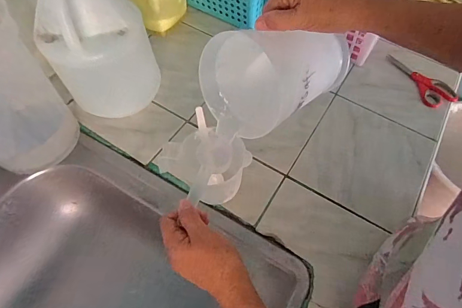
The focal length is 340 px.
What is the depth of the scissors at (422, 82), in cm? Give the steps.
Edge pixels: (387, 61), (458, 97)
Actual span across the line of sight ≈ 16.0 cm
Apparent span = √((458 - 387)² + (97 - 61)²) = 80 px
Depth = focal length × actual span / apparent span = 340 × 16.0 / 80 = 68.0 cm
